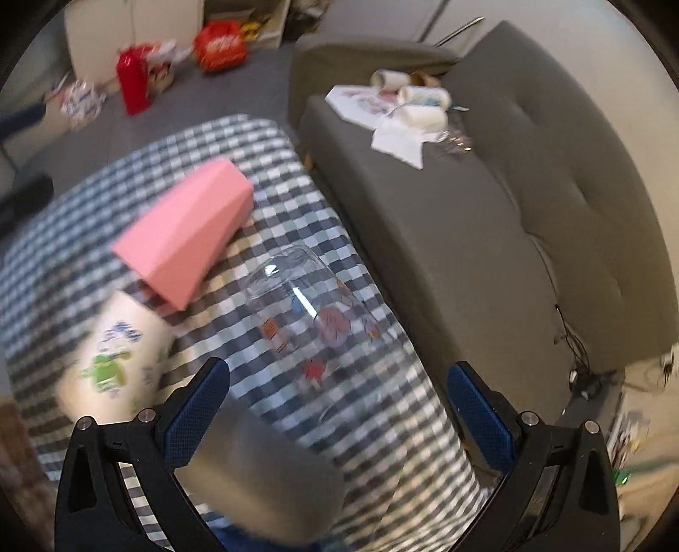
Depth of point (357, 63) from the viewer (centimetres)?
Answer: Roughly 53.6 centimetres.
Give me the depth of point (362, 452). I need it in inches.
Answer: Somewhere near 6.8 inches.
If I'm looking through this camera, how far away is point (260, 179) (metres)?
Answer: It's 0.213 metres away.
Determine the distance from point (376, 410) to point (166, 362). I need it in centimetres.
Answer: I get 16.3 centimetres.
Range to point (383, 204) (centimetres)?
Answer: 51.6 centimetres from the camera.
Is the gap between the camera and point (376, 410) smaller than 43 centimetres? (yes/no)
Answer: yes
